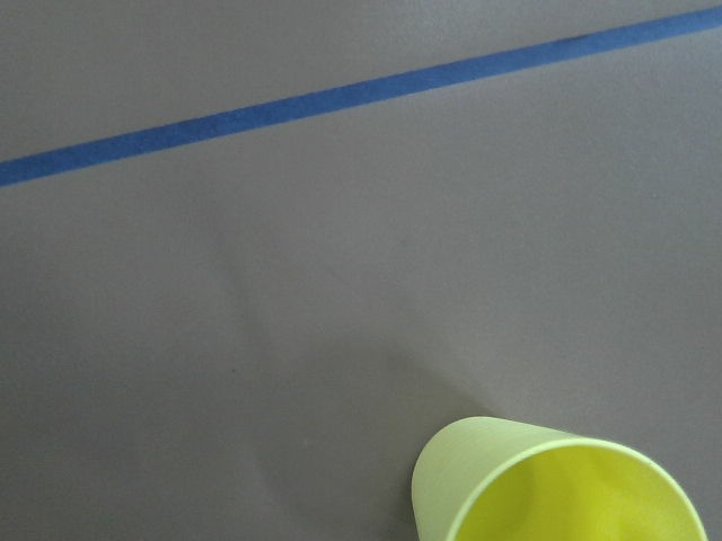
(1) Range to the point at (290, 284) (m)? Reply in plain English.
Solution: About 0.223 m.
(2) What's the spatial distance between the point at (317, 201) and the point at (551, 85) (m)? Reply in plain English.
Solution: roughly 0.123 m
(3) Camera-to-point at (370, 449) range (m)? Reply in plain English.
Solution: Depth: 0.221 m.
